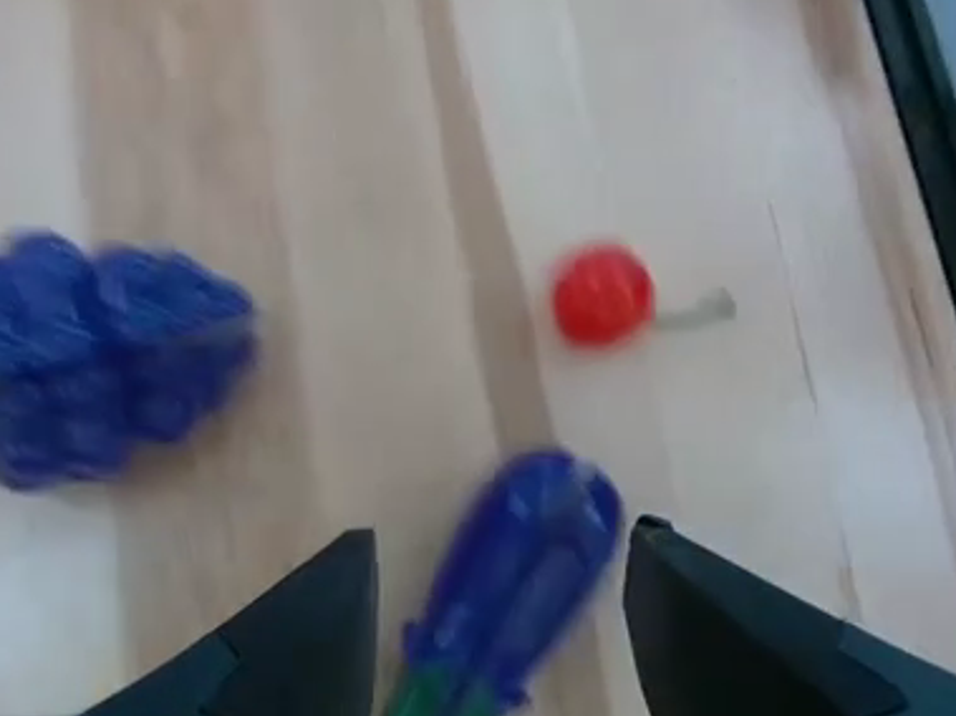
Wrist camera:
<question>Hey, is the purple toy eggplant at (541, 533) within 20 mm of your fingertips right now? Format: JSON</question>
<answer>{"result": false}</answer>
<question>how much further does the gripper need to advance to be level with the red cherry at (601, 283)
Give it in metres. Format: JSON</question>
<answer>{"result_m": 0.10}</answer>
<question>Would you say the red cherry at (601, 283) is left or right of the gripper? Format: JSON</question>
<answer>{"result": "right"}</answer>
